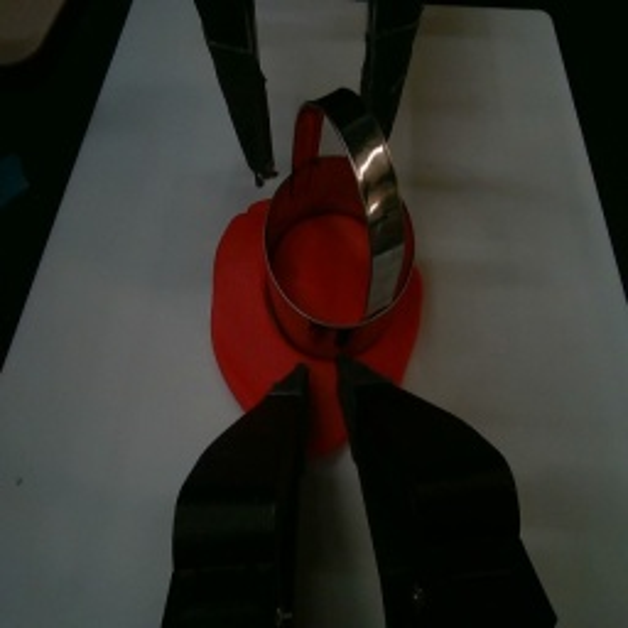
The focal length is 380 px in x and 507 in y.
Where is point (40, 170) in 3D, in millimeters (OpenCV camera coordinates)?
(-149, -59, 206)

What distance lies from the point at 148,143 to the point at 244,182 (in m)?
0.059

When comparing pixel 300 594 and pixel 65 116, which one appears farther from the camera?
pixel 65 116

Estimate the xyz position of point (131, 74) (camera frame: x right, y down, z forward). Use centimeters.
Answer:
(-11.1, -10.9, 23.0)

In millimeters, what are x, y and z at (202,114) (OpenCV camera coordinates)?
(-64, -86, 217)

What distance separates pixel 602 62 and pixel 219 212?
0.244m

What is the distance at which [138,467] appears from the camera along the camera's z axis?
0.148m

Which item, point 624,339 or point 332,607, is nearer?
point 332,607

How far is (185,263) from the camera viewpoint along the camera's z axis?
7.10 inches

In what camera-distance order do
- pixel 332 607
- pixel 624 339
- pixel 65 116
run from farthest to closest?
pixel 65 116
pixel 624 339
pixel 332 607

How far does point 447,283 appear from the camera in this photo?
176 mm

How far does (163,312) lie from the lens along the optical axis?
0.562ft

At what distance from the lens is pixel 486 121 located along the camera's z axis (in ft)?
0.703

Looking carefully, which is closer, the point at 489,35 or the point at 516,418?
the point at 516,418

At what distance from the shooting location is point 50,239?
0.612 ft

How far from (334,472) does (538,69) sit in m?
0.220

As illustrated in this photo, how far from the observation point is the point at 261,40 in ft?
0.781

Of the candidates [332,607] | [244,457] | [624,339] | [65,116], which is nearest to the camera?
[244,457]

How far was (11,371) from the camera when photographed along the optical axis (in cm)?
16.1

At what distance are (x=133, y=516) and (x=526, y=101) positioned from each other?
25.5 centimetres

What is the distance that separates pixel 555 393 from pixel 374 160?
4.44 inches

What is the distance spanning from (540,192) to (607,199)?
0.119ft

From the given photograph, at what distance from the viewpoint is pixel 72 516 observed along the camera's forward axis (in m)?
0.141
